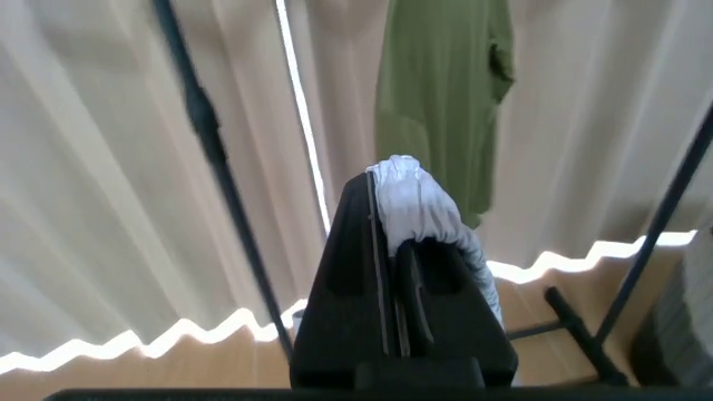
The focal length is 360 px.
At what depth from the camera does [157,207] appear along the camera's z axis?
798 mm

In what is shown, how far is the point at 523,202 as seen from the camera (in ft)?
3.011

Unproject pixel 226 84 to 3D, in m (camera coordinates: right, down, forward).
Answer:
(-0.228, -0.210, 0.646)

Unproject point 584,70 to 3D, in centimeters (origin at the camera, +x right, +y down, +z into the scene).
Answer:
(46.5, -26.3, 72.0)

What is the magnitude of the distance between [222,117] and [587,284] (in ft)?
3.743

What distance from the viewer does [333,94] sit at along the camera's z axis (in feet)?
2.244

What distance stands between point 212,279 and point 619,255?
122.4 cm

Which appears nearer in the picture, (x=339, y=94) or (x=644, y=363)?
(x=339, y=94)

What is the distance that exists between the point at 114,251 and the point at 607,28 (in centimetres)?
115.9

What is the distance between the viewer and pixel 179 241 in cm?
86.7

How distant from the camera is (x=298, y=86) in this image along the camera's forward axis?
66.4 cm

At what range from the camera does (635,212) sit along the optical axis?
3.235ft

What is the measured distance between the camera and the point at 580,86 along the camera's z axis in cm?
74.0

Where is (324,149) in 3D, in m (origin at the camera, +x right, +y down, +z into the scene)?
(-0.060, -0.106, 0.750)

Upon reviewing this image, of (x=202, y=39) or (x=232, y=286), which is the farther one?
(x=232, y=286)

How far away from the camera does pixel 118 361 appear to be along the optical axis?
109.8cm

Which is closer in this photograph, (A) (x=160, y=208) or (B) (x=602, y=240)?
(A) (x=160, y=208)

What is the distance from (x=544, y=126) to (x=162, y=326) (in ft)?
3.796

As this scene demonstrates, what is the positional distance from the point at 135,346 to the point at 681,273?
1440 mm

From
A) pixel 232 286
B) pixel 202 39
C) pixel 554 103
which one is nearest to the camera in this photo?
pixel 202 39

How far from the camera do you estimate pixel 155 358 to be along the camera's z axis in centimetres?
109.2

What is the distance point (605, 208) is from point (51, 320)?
1.543 m

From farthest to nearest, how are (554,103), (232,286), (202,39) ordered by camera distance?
(232,286)
(554,103)
(202,39)
